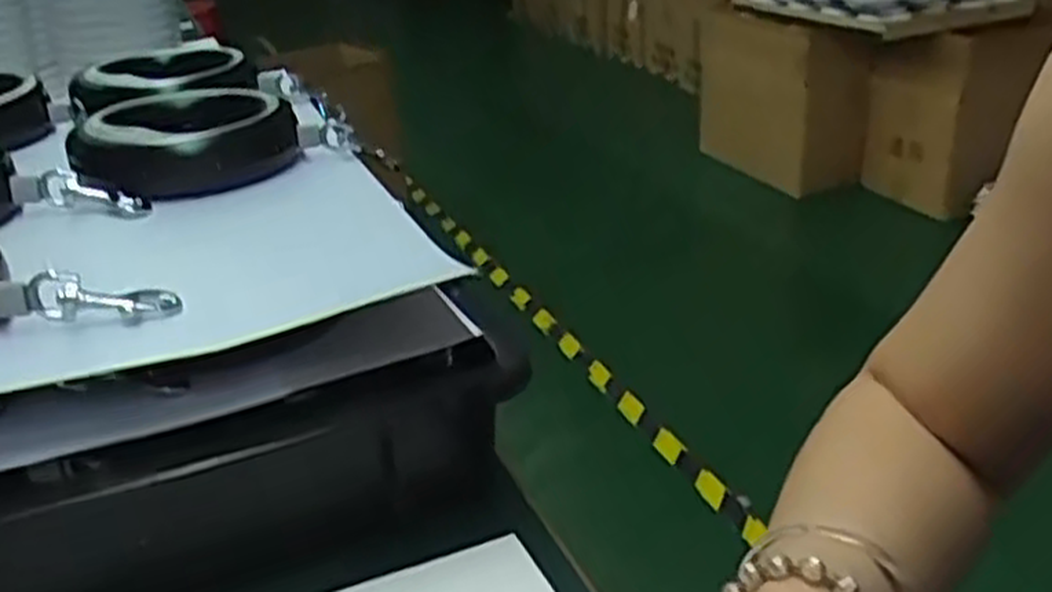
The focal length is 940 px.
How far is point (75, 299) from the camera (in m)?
0.384
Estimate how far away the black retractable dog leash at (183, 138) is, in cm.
56.9
